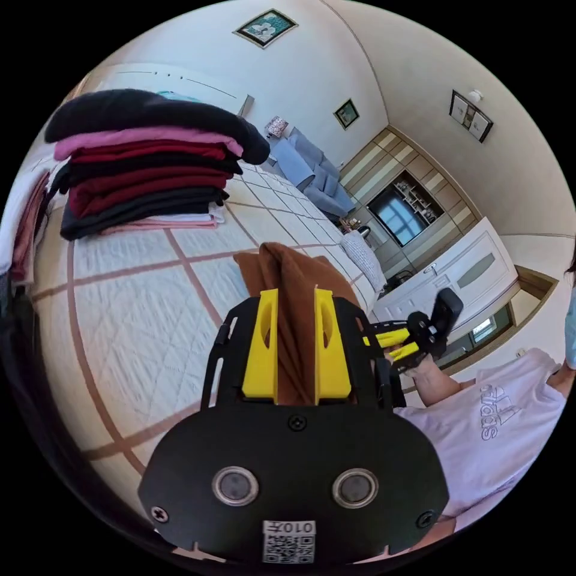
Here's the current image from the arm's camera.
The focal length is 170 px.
[request] Camera distance of the spot at (407, 258)?
[reply] 3.04 m.
[request] Camera distance of the spot at (392, 219)?
[reply] 3.05 m.
[request] Camera distance of the spot at (175, 269)?
[reply] 0.22 m.
[request] Camera distance of the spot at (371, 178)?
[reply] 2.95 m.
[request] Camera distance of the spot at (284, 149)?
[reply] 1.69 m.
[request] Camera distance of the spot at (367, 154)?
[reply] 2.77 m.
[request] Tell me how far it is between the spot at (175, 269) and the spot at (392, 219).
[reply] 4.03 m.
